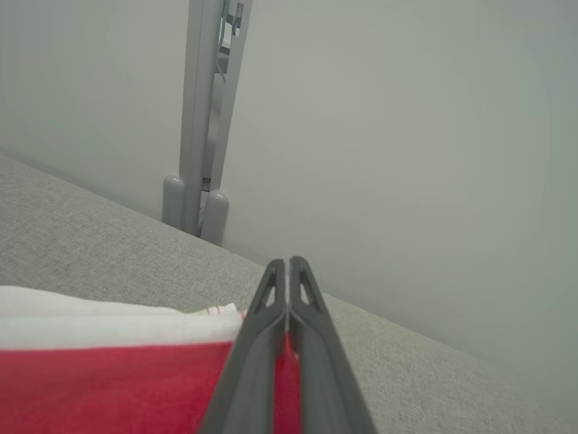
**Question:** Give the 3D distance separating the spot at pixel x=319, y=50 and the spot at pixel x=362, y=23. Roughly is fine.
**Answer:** 5 centimetres

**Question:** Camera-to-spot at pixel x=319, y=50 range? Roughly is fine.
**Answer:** 34 centimetres

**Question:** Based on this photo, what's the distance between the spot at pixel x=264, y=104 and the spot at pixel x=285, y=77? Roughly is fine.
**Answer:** 5 centimetres

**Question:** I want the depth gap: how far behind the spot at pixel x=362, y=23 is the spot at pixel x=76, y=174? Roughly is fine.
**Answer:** 24 centimetres

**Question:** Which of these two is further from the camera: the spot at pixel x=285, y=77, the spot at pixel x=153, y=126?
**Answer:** The spot at pixel x=153, y=126

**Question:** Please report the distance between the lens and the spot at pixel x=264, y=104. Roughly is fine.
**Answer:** 40 centimetres

